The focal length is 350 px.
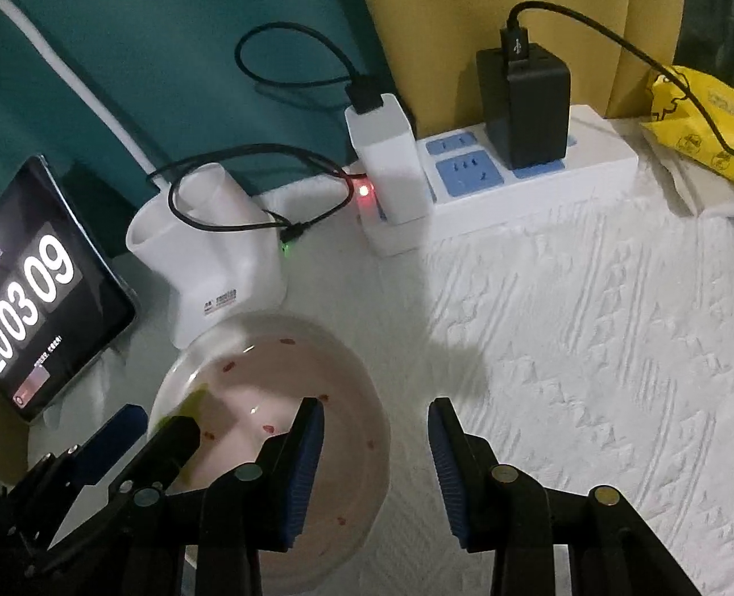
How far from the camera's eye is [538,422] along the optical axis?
0.143 meters

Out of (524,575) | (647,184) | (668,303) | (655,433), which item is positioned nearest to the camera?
(524,575)

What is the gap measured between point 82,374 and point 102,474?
19.8 centimetres

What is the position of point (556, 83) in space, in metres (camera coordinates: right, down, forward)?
(0.091, -0.107, 0.129)

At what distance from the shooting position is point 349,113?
0.164 m

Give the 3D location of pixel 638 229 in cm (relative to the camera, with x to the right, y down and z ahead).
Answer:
(16.7, -4.5, 16.7)

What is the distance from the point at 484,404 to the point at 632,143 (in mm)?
228

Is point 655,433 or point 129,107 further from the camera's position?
point 129,107

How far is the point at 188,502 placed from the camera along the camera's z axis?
68 mm

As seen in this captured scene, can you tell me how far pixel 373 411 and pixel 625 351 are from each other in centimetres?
13.2

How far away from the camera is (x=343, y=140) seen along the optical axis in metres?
0.240

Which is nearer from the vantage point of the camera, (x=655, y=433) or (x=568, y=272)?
(x=655, y=433)

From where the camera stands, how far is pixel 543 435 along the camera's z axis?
0.458 feet

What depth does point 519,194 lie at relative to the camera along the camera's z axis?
18.3 cm

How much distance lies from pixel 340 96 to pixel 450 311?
0.533 ft

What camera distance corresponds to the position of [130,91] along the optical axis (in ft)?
0.498

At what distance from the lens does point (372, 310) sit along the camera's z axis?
19.9 cm
